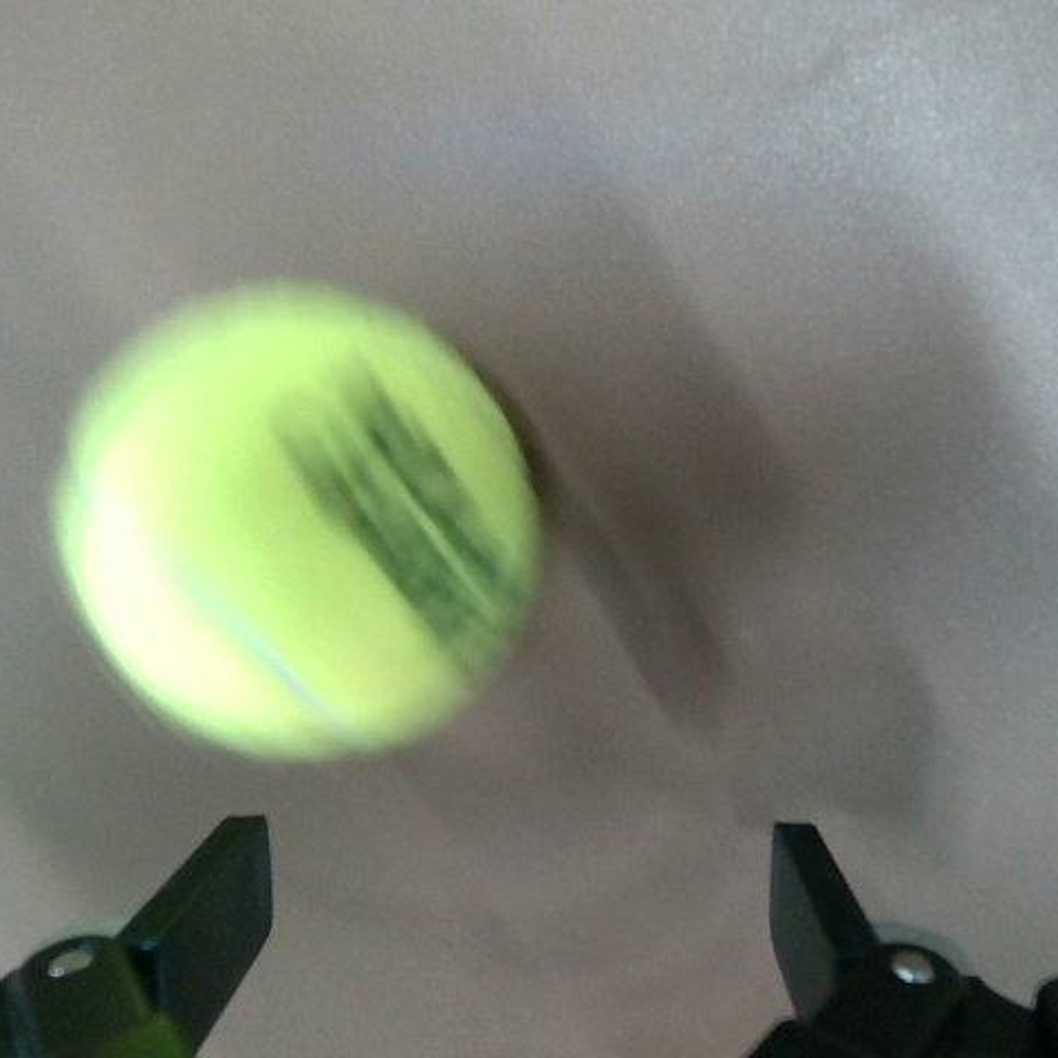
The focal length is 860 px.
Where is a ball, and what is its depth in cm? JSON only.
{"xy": [298, 519], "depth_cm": 12.1}
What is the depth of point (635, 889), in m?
0.182
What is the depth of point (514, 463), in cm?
14.4
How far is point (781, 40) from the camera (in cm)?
12.9
